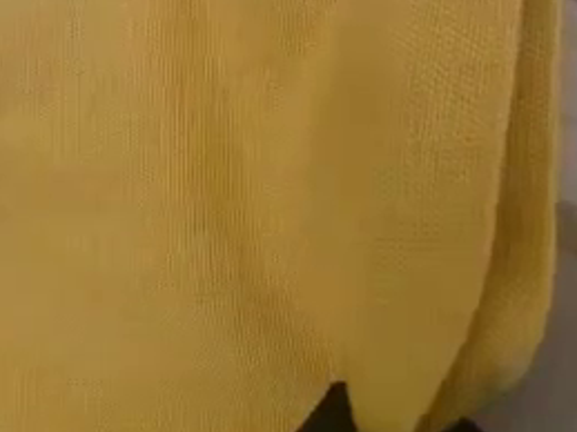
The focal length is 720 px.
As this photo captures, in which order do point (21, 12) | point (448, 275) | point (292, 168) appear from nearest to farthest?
point (448, 275) < point (292, 168) < point (21, 12)

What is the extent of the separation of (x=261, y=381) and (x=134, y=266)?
3.1 cm

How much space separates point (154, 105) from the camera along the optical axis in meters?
0.13

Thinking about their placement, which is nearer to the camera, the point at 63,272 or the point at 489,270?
the point at 489,270

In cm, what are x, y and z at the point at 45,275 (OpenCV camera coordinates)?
(-4.5, 1.1, 13.5)

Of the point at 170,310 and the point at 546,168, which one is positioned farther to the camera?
the point at 170,310

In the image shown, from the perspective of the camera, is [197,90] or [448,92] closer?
[448,92]

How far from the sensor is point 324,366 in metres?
0.11

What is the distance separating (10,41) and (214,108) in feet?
0.15

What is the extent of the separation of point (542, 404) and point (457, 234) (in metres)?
0.03

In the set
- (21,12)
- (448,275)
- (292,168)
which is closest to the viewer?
(448,275)

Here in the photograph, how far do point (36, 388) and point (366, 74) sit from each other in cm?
8.3

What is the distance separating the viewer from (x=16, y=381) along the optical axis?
0.443ft

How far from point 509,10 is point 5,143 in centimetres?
9.3

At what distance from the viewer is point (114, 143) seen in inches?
5.15

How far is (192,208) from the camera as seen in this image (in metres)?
0.12

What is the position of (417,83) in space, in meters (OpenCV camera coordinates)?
(0.018, -0.019, 0.105)

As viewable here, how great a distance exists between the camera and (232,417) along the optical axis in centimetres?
11.8

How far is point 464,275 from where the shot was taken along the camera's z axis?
99mm

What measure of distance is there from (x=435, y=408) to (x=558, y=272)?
0.092ft

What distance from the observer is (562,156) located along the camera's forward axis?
106 mm

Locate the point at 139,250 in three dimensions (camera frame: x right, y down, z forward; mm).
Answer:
(-26, 6, 128)

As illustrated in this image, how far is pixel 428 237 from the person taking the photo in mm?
101
